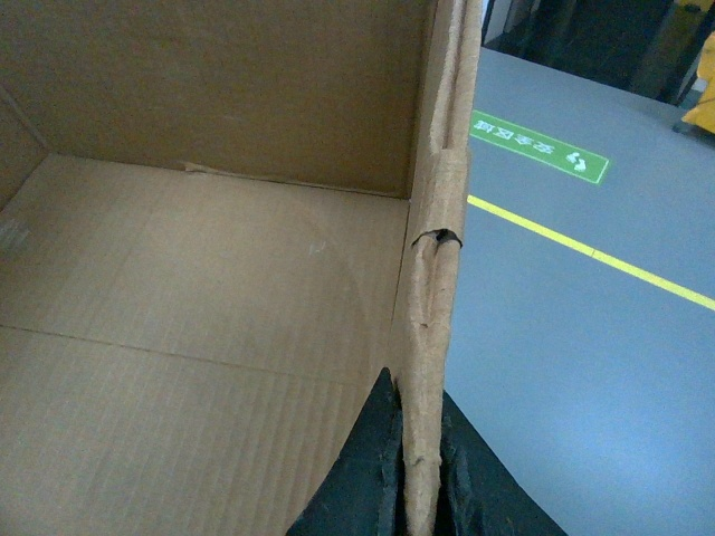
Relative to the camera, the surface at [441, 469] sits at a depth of 7.0 centimetres.
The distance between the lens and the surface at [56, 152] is 34.0 centimetres.
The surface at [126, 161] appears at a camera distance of 33.6 centimetres.
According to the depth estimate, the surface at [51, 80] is 27.5 centimetres from the camera.
